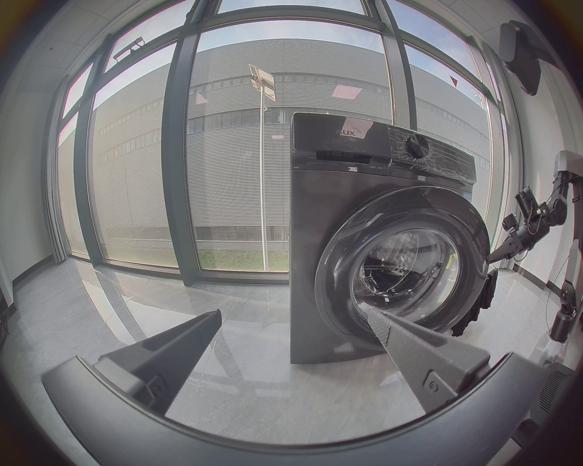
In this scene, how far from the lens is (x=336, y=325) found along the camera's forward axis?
0.390 metres

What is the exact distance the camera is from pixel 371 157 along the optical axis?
11.21 inches

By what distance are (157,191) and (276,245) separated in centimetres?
96.4

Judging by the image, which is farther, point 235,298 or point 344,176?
point 235,298

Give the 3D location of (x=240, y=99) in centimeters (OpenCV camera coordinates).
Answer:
(-31.4, -81.9, 75.9)

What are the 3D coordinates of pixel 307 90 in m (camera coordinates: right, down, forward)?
(0.098, -0.857, 0.742)

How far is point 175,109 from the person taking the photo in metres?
0.671

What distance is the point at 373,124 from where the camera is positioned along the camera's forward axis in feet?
0.887

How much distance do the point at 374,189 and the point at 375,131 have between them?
0.125 m

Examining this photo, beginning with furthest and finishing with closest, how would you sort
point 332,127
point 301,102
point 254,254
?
point 254,254 > point 301,102 > point 332,127

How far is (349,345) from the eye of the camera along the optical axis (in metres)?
0.475

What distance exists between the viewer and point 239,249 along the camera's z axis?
106.4 centimetres

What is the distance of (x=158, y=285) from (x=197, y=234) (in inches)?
20.99

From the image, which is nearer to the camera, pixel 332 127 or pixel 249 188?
pixel 332 127

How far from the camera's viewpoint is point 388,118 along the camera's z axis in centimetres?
78.6

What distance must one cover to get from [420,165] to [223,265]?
47.97 inches

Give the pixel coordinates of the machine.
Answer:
[377,243]

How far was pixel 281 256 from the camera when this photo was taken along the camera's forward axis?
3.531ft
